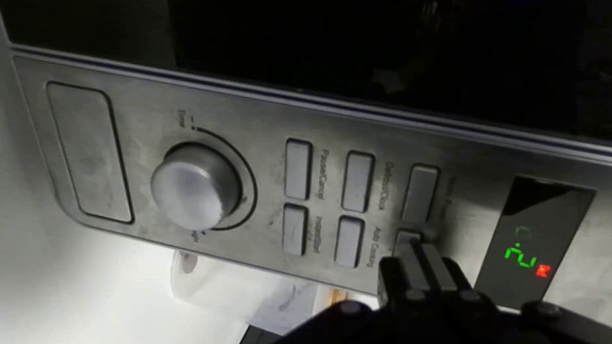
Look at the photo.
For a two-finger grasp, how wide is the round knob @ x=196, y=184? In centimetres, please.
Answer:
Around 2.9 cm across.
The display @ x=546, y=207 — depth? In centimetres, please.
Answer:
Somewhere near 15.2 cm.
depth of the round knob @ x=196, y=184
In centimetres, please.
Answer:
Depth: 17.2 cm.
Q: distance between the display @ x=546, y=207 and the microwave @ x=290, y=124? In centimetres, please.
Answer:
Looks like 8.6 cm.
